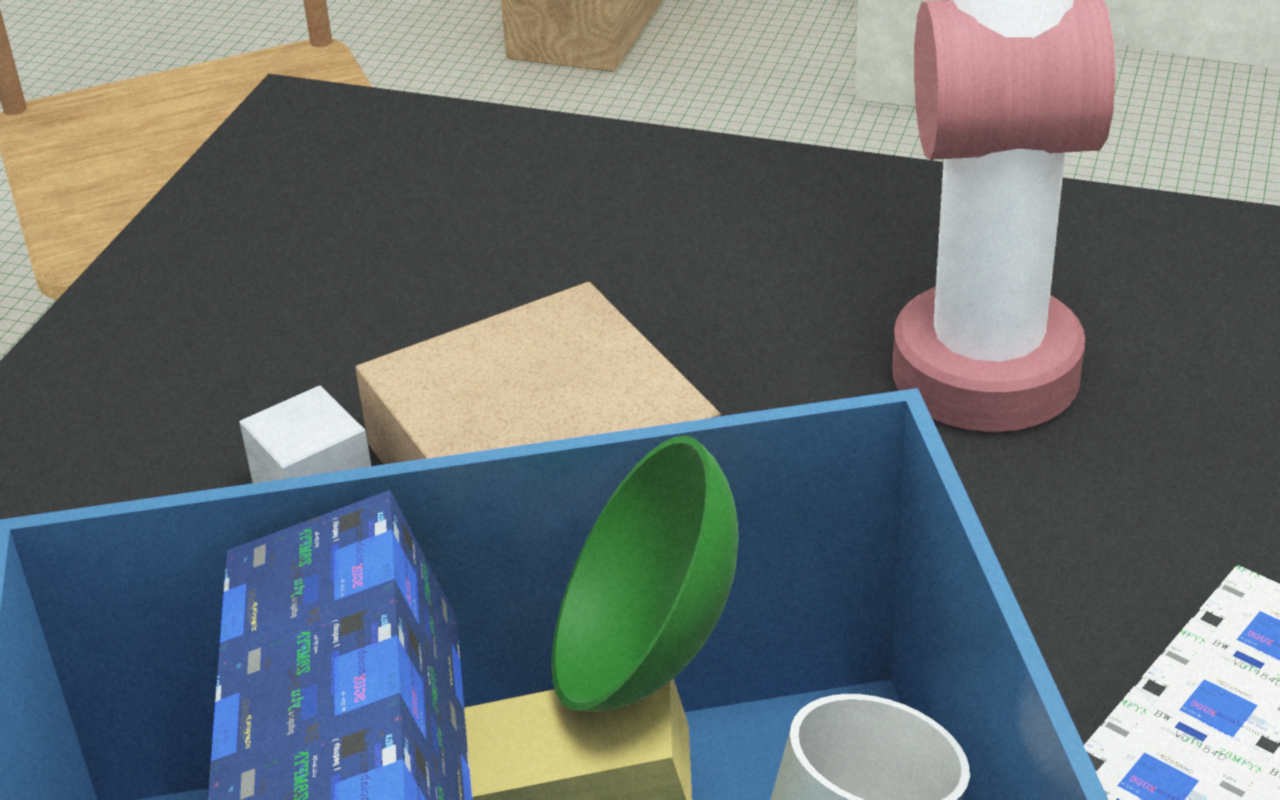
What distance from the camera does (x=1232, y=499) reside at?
101.8 centimetres

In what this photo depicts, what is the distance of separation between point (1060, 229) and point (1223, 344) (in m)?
0.142

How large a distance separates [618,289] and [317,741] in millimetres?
554

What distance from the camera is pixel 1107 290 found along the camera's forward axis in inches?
45.88

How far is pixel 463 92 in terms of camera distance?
3291mm

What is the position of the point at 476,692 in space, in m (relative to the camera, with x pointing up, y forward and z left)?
(-0.131, 0.883, 0.073)

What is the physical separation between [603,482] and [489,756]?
12.9 cm

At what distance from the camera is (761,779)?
2.892 ft

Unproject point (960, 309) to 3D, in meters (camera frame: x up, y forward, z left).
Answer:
(0.048, 1.048, -0.170)

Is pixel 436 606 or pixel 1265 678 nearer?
pixel 436 606

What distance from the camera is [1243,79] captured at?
321.6 cm

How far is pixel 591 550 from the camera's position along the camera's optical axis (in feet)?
2.639

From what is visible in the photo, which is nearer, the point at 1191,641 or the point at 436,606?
the point at 436,606

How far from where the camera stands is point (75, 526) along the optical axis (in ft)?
2.581

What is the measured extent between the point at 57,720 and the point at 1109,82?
56.3 centimetres

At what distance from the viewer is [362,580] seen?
74.3 cm

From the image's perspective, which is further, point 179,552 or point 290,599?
point 179,552
